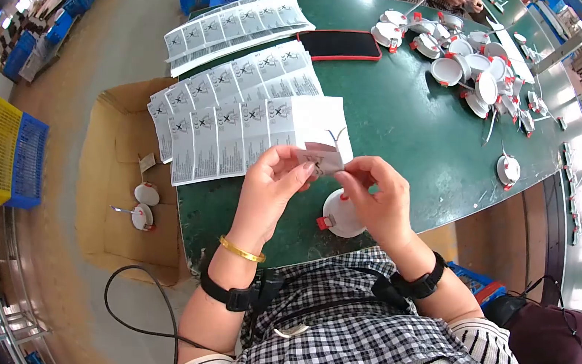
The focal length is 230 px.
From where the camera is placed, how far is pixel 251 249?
10.05 inches

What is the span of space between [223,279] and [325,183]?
0.20 m

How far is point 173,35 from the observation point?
1.200 feet

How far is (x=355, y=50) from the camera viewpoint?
0.78 m

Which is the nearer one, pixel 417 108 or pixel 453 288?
pixel 453 288

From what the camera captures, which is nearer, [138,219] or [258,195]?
[258,195]

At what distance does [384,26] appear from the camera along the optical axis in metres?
0.38

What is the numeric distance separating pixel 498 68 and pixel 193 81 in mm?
672

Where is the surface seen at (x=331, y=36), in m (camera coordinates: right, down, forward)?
(0.153, -0.584, 0.764)

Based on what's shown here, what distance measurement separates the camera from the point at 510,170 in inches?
12.65

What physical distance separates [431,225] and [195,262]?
401 millimetres

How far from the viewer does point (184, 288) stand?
371 mm

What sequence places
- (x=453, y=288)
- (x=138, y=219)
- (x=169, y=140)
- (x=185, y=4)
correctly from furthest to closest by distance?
(x=185, y=4) > (x=138, y=219) > (x=169, y=140) > (x=453, y=288)

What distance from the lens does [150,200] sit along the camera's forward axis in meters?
0.50

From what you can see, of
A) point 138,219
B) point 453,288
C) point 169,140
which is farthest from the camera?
point 138,219

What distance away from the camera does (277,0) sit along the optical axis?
1.295ft

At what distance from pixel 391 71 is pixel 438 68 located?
118 mm

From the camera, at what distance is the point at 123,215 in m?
0.51

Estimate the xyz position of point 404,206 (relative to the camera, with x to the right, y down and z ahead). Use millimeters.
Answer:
(128, 28, 231)

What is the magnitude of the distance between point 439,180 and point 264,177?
0.31m

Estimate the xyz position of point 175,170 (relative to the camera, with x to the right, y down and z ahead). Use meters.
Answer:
(-0.190, -0.018, 0.339)

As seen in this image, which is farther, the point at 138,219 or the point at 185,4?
the point at 185,4

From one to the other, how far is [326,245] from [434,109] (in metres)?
0.34
